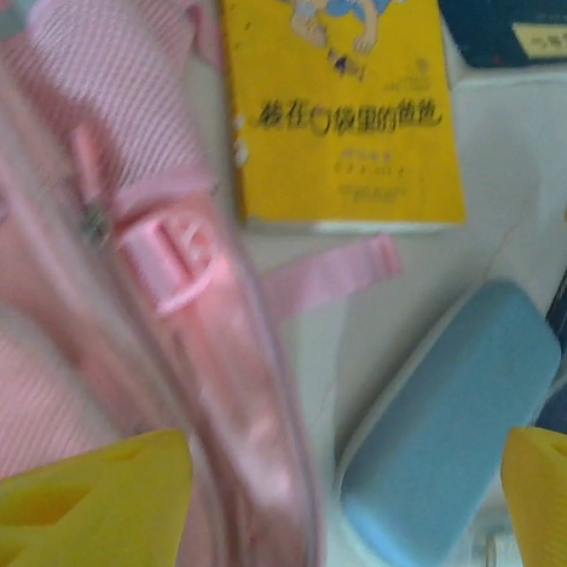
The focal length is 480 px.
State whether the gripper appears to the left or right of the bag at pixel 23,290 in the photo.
Right.
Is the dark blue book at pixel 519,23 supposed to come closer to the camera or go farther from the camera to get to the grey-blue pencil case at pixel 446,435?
Closer.
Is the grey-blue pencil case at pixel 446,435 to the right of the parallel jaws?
Yes.
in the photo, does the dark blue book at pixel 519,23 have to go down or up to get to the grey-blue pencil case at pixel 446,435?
Down.
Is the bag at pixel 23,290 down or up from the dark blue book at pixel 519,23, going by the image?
Down.
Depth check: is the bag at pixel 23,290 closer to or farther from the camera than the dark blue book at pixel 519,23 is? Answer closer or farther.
Closer.
